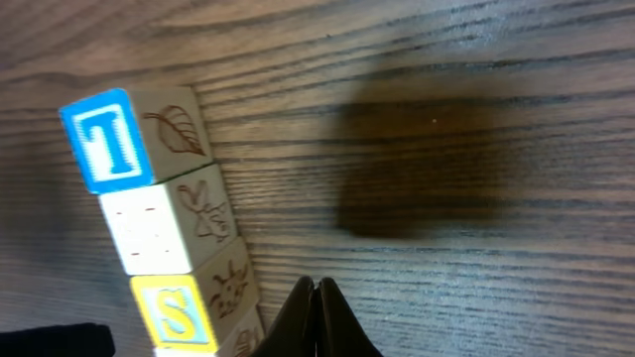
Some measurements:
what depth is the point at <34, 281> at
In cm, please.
approximately 19.0 centimeters
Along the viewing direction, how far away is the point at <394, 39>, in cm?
approximately 9.3 centimeters
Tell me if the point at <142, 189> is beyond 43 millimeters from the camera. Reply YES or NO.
YES
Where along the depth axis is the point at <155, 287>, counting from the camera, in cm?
approximately 10.9 centimeters
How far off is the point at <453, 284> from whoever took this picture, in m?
approximately 0.106 meters
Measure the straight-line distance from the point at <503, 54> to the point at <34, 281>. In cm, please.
approximately 25.9 centimeters
